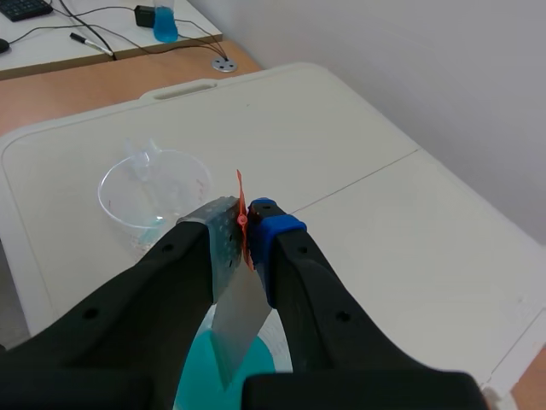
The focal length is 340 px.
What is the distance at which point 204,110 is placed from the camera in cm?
49.1

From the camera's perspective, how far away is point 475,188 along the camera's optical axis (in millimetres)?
631

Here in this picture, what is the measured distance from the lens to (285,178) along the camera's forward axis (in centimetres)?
44.3

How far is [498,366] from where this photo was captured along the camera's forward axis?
1.119ft

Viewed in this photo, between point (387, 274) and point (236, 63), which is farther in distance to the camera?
point (236, 63)

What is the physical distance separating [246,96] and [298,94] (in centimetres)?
8.9

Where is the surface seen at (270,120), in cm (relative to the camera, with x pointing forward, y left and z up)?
(50.8, 1.1, 12.5)

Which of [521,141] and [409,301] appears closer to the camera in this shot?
[409,301]

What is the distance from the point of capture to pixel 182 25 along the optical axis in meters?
1.032

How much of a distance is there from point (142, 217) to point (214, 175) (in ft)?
0.338

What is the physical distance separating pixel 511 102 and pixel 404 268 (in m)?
0.355

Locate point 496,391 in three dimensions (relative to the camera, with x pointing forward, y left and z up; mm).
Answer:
(326, -216, -187)

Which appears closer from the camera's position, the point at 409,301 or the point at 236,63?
the point at 409,301

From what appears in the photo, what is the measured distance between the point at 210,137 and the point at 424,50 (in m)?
0.429

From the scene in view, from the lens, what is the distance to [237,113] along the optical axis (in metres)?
0.504

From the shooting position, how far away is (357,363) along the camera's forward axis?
0.179 ft

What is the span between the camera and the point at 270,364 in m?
0.283

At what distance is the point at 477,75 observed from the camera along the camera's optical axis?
55.0cm

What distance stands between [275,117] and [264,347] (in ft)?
1.120

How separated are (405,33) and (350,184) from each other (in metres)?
0.357

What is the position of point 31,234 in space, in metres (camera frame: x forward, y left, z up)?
(0.332, 0.248, -0.032)

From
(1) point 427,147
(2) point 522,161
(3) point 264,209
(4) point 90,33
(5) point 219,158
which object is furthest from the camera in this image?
(4) point 90,33

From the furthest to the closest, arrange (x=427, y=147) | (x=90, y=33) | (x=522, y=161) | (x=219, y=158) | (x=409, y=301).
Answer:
(x=90, y=33)
(x=427, y=147)
(x=522, y=161)
(x=219, y=158)
(x=409, y=301)
